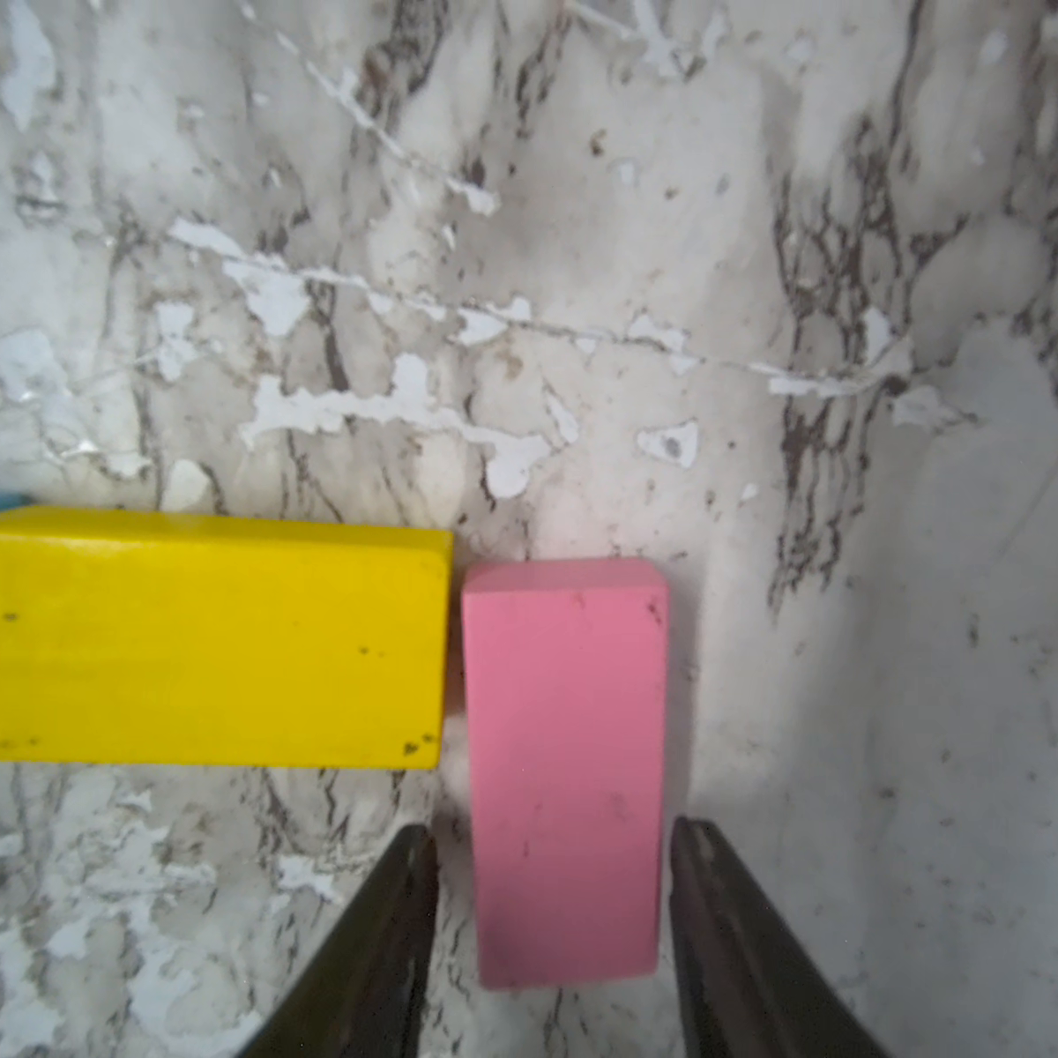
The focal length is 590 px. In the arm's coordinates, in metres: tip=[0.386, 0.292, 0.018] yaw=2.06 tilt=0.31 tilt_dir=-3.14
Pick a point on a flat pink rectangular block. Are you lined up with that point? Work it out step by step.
Flat pink rectangular block: at (566, 733)
Going straight down, the gripper lands at: (544, 864)
Error right in the image: about 0.003 m
Error up in the image: about 0.025 m
Image right, in the arm's axes = (cos(yaw), sin(yaw)) = (cos(2.06), sin(2.06)) = (-0.470, 0.883)
Image up, in the arm's axes = (-sin(yaw), cos(yaw)) = (-0.883, -0.470)
Move = error right * image right + error up * image up = 0.003 * (-0.470, 0.883) + 0.025 * (-0.883, -0.470) = (-0.023, -0.009) m
New position = tip + move = (0.386, 0.292) + (-0.023, -0.009) = (0.363, 0.283) m
Distance to move = sqrt((-0.023)^2 + (-0.009)^2) = 0.025 m
Lined up (within 0.02 m)? 0.025 >= 0.02, so no
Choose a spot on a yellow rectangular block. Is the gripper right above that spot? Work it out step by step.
Yellow rectangular block: at (202, 633)
Going straight down, the gripper lands at: (544, 864)
Error right in the image: about -0.046 m
Error up in the image: about 0.040 m
Image right, in the arm's axes = (cos(yaw), sin(yaw)) = (cos(2.06), sin(2.06)) = (-0.470, 0.883)
Image up, in the arm's axes = (-sin(yaw), cos(yaw)) = (-0.883, -0.470)
Move = error right * image right + error up * image up = -0.046 * (-0.470, 0.883) + 0.040 * (-0.883, -0.470) = (-0.014, -0.059) m
New position = tip + move = (0.386, 0.292) + (-0.014, -0.059) = (0.372, 0.233) m
Distance to move = sqrt((-0.014)^2 + (-0.059)^2) = 0.061 m
Lined up (within 0.02 m)? 0.061 >= 0.02, so no
